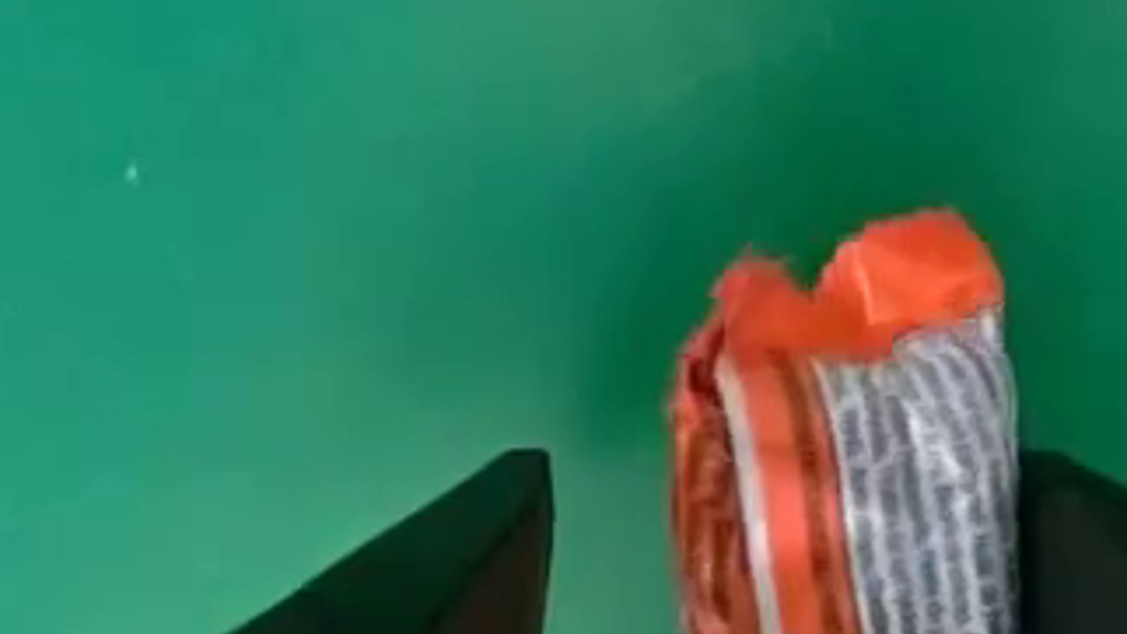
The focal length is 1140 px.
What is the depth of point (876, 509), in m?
0.096
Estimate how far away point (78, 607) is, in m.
0.137
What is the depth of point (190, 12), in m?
0.115
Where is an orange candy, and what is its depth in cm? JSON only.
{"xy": [859, 562], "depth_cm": 9.6}
